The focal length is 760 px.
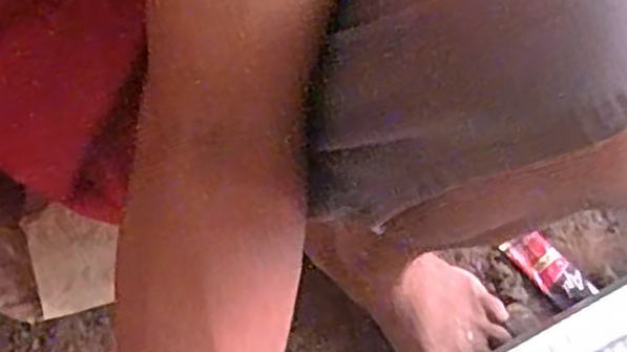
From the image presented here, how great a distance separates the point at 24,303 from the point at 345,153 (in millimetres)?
326

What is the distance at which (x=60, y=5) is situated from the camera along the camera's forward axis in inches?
12.49

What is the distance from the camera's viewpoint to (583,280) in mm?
641

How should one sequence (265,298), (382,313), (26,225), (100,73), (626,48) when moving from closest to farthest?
(626,48), (265,298), (100,73), (26,225), (382,313)

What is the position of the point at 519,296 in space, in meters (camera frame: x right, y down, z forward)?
(0.175, 0.102, 0.639)

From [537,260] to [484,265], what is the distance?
46mm

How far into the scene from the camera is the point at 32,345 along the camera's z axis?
62.2 cm

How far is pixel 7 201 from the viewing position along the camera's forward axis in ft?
1.694

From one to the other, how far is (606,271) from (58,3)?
1.669 feet

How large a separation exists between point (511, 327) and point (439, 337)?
0.073 meters

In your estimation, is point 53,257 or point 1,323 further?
point 1,323

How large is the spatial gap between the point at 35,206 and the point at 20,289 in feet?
0.193

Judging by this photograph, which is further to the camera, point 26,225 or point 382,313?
point 382,313

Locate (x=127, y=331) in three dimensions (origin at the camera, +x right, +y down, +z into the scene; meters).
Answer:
(-0.079, 0.066, 0.323)

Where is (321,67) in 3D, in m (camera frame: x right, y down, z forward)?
(0.003, -0.041, 0.287)

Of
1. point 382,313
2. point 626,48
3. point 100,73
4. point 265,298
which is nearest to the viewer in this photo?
point 626,48

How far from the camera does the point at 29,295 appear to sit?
0.522m

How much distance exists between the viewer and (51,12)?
32.1 centimetres

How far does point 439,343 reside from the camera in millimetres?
594

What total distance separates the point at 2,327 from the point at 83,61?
366mm

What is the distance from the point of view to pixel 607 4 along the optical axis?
0.218 meters

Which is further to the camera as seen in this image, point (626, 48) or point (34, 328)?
point (34, 328)

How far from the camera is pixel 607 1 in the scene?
0.218m
